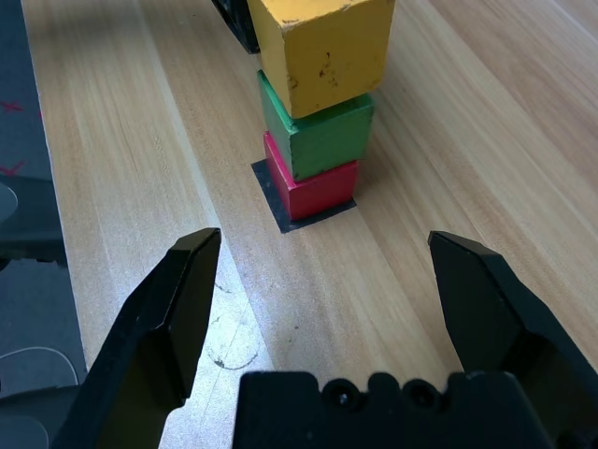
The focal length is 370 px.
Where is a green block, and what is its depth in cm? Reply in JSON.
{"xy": [318, 132], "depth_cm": 16.1}
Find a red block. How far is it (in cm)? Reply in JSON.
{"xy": [312, 185], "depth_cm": 19.2}
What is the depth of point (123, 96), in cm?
26.7
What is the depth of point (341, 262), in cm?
20.8
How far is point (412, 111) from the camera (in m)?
0.25
